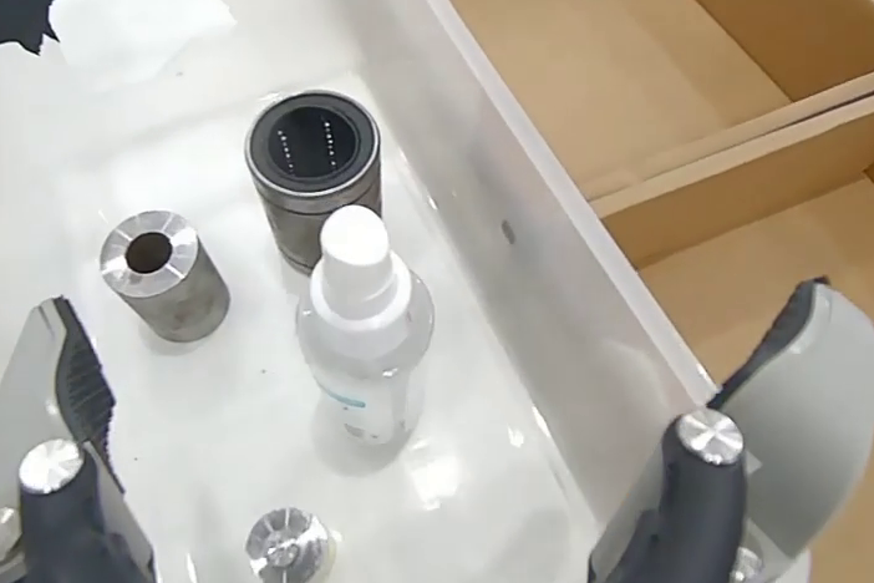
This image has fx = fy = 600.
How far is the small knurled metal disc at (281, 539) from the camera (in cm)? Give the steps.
Real size ≈ 2.6 cm
Edges: (262, 516), (314, 580)
Size in pixels = sqrt((314 - 262)^2 + (580 - 516)^2) = 82 px
Distance = focal length * real size / size in pixels = 600 * 2.6 / 82 = 19.0 cm
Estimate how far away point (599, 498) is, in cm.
22.3
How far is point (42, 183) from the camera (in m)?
0.287
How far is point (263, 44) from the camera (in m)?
0.291
